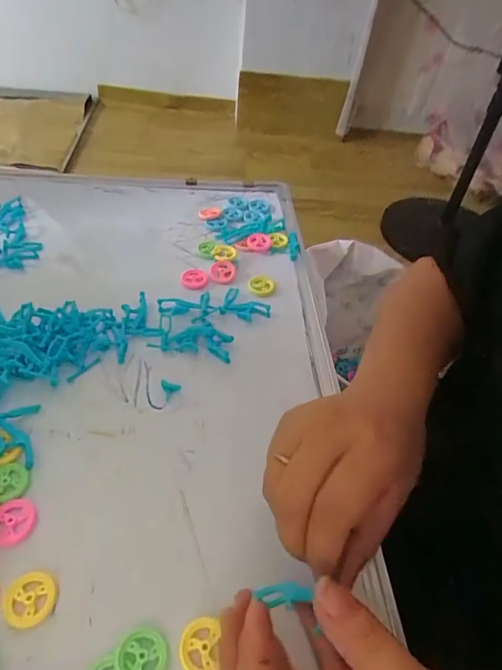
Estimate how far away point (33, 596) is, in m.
0.261
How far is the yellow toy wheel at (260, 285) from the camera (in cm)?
48.2
